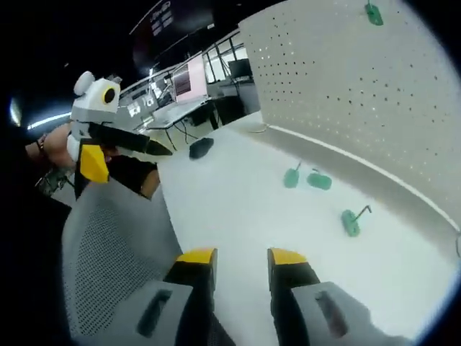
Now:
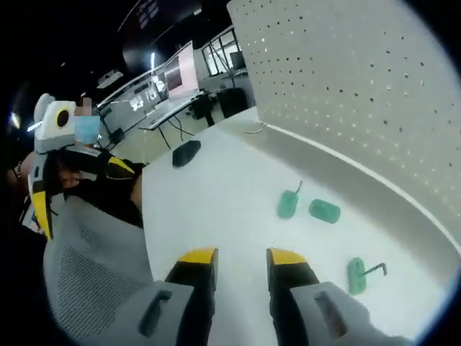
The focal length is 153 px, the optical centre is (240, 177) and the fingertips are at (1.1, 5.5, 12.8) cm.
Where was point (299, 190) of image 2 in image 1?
[299, 167]
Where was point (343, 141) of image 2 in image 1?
[338, 138]
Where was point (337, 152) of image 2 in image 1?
[331, 145]
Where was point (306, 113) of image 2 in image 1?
[305, 116]
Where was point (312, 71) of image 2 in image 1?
[309, 79]
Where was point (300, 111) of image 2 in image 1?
[298, 114]
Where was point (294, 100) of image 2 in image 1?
[293, 104]
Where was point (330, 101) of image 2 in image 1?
[325, 106]
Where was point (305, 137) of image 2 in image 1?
[304, 135]
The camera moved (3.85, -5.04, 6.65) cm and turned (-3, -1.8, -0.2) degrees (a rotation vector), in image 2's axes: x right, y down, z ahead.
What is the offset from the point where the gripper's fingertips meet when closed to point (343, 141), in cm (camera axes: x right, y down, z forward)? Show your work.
Same point in image 1: (338, 138)
Lens distortion: too large to triangulate
Estimated depth ~ 21.5 cm
Right of the camera ~ 18.0 cm
Down from the camera ~ -6.1 cm
Offset = (right, down, depth) - fingertips = (18.0, -6.1, 21.5) - (1.1, 5.5, 12.8) = (16.9, -11.6, 8.7) cm
Between the fingers? no
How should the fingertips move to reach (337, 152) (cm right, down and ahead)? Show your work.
Same point in image 1: (331, 145)
Lens distortion: too large to triangulate
Estimated depth ~ 24.1 cm
Right of the camera ~ 18.2 cm
Down from the camera ~ -4.6 cm
Offset = (right, down, depth) - fingertips = (18.2, -4.6, 24.1) - (1.1, 5.5, 12.8) = (17.1, -10.1, 11.3) cm
Between the fingers? no
